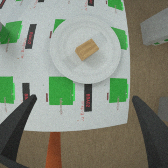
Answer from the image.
left or right from the jaws to the plate at (x=77, y=36) ... left
TCP lateral offset to the can at (x=0, y=29) (cm; count right as positive) ... -24.7
range to the block at (x=86, y=49) from gripper tips (cm) ... 18.6
the plate at (x=77, y=36) forward distance from tips along the gripper's axis (cm) ... 23.8
